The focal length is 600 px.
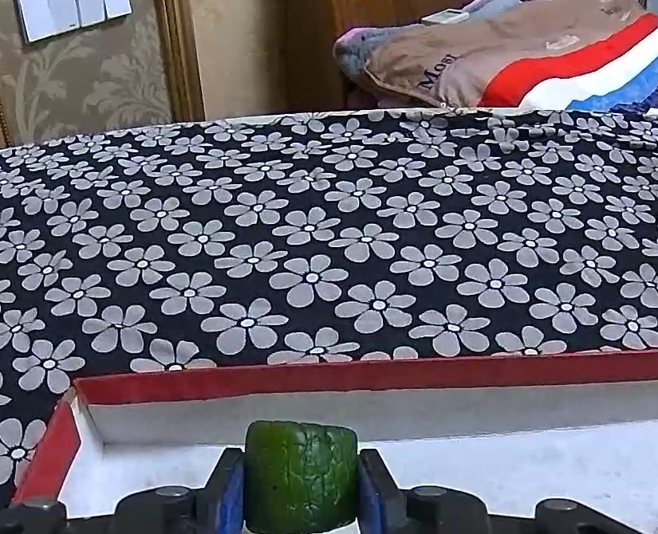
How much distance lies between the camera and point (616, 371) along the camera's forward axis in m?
0.198

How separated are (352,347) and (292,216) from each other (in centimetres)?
12.3

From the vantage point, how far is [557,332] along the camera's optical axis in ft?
0.869

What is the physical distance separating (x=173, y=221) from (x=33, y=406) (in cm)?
16.0

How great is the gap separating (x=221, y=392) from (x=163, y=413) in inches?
0.88

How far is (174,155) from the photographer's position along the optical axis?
444 mm

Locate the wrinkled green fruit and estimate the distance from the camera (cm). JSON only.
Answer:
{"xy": [301, 477], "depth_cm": 13.5}

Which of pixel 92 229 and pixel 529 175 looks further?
pixel 529 175

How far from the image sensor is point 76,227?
0.356 m

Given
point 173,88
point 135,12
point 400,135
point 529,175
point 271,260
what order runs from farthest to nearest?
point 173,88 → point 135,12 → point 400,135 → point 529,175 → point 271,260

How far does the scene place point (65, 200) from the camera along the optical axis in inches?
15.17

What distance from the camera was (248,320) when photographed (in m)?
0.278

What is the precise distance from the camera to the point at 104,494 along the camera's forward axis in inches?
7.42

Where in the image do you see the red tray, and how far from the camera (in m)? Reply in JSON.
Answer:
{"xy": [455, 368], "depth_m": 0.196}

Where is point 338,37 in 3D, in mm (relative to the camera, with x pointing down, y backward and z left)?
(-417, -1026, -20)

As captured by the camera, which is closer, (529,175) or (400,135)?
(529,175)

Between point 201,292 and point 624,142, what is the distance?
36.4 centimetres

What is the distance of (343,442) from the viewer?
0.470 feet

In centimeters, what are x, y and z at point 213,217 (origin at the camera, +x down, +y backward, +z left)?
(-3.1, -36.2, 7.1)
